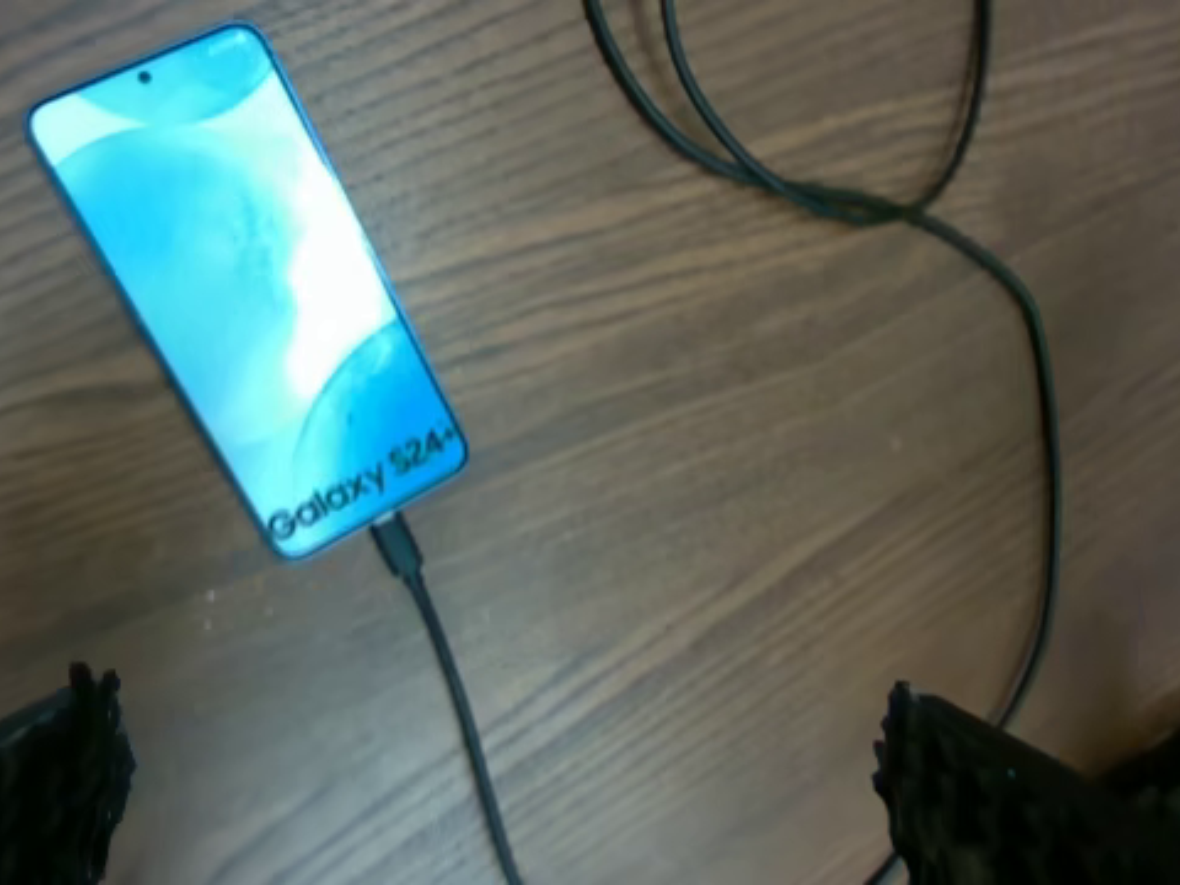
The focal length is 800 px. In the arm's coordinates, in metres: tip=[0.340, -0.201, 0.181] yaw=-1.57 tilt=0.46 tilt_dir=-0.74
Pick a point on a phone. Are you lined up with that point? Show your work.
Phone: at (178, 148)
Spot straight below the gripper: (333, 482)
Offset right in the image ≈ -0.045 m
Offset up in the image ≈ 0.104 m
Image right, in the arm's axes = (cos(yaw), sin(yaw)) = (cos(-1.57), sin(-1.57)) = (0.001, -1.000)
Image up, in the arm's axes = (-sin(yaw), cos(yaw)) = (1.000, 0.001)
Move = offset right * image right + offset up * image up = -0.045 * (0.001, -1.000) + 0.104 * (1.000, 0.001) = (0.104, 0.045) m
Target = tip + move = (0.340, -0.201) + (0.104, 0.045) = (0.444, -0.156) m
Length of the move = sqrt(0.104^2 + 0.045^2) = 0.113 m
Lined up (within 0.02 m)? 0.113 >= 0.02, so no
